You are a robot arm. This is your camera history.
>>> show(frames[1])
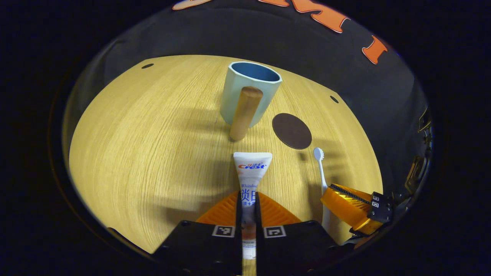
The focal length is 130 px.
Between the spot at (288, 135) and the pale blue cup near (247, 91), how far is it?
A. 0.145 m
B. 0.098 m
A
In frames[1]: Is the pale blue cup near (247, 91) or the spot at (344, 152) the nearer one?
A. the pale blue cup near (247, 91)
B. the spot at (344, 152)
A
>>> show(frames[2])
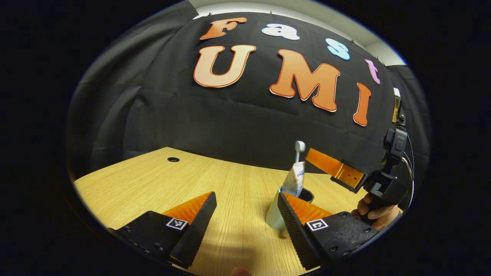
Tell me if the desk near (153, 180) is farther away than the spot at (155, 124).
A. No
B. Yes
A
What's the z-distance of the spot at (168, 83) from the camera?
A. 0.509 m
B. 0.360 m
A
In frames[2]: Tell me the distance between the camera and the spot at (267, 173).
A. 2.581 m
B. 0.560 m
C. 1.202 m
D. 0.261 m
B
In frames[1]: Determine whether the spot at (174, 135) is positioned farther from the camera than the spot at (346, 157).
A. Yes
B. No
B
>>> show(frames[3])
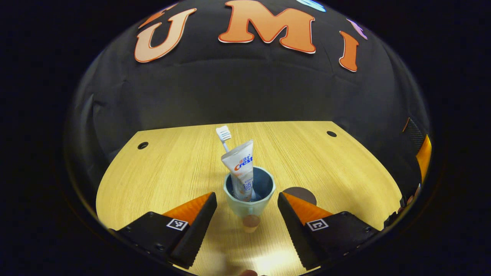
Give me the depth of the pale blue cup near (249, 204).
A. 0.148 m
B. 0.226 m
A
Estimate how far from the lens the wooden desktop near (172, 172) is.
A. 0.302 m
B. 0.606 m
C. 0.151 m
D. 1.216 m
A
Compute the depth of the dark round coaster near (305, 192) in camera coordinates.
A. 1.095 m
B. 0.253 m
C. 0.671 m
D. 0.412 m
B
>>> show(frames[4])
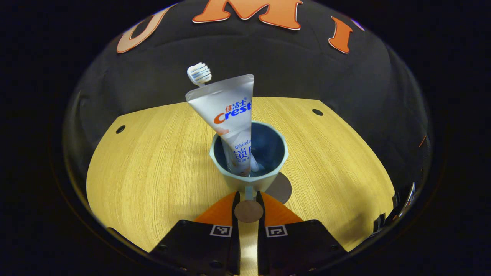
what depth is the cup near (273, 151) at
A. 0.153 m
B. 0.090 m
A
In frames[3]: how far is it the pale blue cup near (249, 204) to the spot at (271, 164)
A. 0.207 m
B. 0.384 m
A
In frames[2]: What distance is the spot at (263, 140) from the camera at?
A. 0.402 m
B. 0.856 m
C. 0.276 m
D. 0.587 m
D
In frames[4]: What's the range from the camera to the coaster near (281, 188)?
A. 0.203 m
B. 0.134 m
A
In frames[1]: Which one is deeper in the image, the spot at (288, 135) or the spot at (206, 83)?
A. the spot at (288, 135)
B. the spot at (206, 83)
B
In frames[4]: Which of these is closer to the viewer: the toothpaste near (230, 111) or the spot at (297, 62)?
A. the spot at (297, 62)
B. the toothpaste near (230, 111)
B
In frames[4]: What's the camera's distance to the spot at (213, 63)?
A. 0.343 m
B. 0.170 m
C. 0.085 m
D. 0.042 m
A
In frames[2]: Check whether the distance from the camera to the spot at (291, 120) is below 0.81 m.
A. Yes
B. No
A
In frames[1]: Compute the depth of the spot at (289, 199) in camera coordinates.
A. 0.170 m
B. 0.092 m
A
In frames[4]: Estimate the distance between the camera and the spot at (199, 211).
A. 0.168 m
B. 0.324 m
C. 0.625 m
A
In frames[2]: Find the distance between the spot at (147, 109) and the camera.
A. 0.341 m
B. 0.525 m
B
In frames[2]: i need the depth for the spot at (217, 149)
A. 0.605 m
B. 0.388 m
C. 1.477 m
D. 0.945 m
A
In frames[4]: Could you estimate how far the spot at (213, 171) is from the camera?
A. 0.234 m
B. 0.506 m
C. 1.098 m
A
